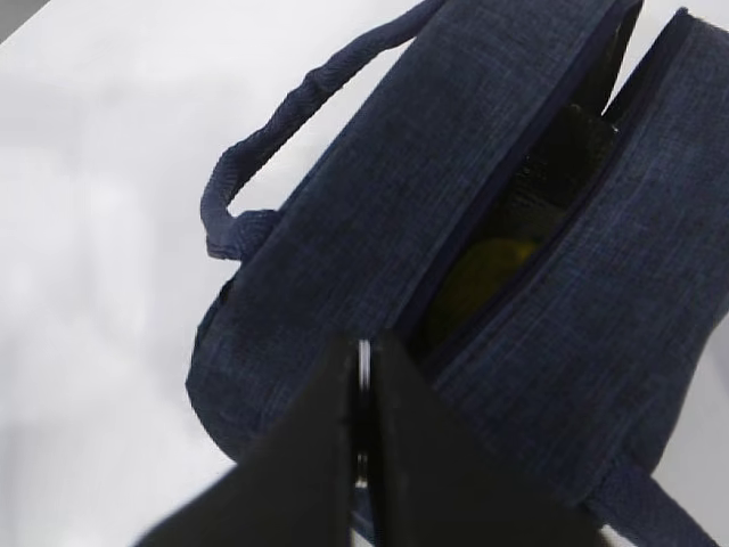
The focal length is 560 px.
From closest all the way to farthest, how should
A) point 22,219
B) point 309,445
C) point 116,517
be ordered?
point 309,445
point 116,517
point 22,219

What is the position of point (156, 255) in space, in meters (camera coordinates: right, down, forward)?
(-0.161, 0.002, 0.428)

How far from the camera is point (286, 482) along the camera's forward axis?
6.8cm

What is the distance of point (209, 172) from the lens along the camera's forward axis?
1.475 ft

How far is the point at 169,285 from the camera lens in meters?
0.414

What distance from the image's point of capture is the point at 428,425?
0.082 metres

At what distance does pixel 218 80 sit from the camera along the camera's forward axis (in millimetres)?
492

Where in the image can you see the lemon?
[484, 278]

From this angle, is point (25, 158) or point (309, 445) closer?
point (309, 445)

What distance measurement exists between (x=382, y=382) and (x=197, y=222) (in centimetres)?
36.6

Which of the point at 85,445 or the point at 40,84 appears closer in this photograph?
the point at 85,445

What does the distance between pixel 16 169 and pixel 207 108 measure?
0.612ft

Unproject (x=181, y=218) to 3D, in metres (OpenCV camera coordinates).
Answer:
(-0.145, -0.027, 0.437)

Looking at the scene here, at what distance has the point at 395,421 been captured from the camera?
0.083 m

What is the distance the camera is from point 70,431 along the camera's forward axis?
385 mm

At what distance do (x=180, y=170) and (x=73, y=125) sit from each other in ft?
0.445

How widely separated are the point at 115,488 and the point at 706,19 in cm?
51.3

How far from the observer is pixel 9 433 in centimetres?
39.5
